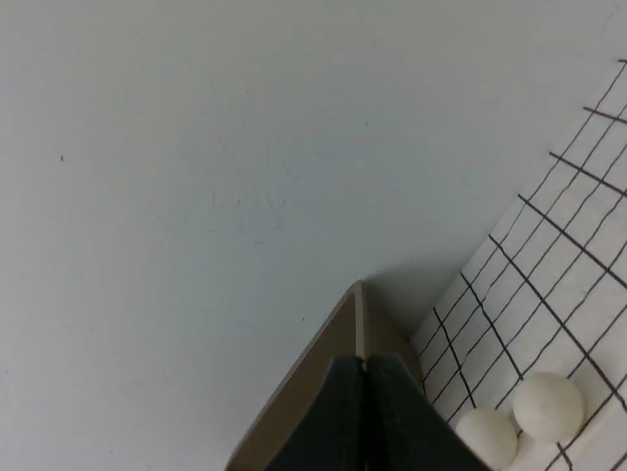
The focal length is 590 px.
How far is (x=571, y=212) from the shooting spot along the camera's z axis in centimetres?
47.8

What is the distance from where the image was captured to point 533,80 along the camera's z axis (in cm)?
53.9

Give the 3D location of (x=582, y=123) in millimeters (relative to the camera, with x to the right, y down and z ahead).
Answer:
(246, -102, 531)

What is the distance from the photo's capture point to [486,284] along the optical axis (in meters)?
0.56

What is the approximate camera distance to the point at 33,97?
0.56 meters

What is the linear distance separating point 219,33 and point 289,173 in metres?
0.14

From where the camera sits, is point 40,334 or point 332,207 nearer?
point 332,207

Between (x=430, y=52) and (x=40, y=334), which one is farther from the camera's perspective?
(x=40, y=334)

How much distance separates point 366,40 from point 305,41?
0.05 metres

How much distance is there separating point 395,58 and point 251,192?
0.620 feet

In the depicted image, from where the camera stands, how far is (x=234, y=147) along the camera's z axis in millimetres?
578

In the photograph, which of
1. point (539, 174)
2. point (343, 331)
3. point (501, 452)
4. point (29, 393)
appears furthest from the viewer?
point (29, 393)

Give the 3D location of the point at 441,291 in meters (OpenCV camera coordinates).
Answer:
(0.138, 0.060, 0.630)

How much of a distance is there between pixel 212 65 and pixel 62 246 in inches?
9.77

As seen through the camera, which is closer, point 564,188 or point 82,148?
point 564,188

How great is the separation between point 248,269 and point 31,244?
0.22 m

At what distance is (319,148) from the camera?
57.5 cm

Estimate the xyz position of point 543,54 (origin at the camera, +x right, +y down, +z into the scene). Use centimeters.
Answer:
(20.8, -16.3, 53.0)

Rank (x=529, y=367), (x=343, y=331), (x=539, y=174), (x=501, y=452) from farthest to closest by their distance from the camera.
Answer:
(x=343, y=331) > (x=539, y=174) > (x=529, y=367) > (x=501, y=452)

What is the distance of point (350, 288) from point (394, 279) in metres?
0.05

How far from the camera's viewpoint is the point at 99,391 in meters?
0.70

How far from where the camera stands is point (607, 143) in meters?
0.48

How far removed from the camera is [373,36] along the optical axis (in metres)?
0.53
